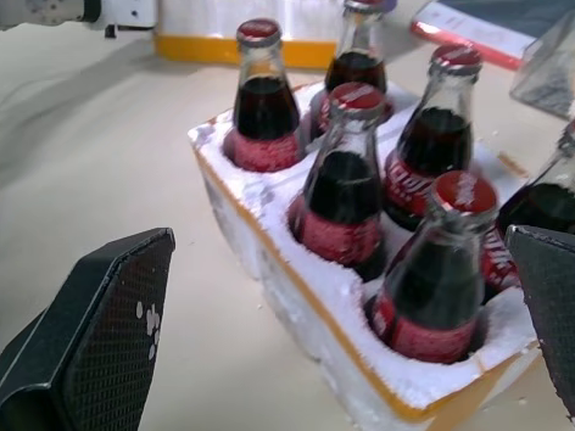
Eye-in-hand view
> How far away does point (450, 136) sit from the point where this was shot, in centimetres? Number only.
29.2
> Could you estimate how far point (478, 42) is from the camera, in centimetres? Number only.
61.6
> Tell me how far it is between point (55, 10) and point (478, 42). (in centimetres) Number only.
50.3
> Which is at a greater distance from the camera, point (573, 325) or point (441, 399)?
point (441, 399)
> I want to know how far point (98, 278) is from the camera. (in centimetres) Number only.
7.0
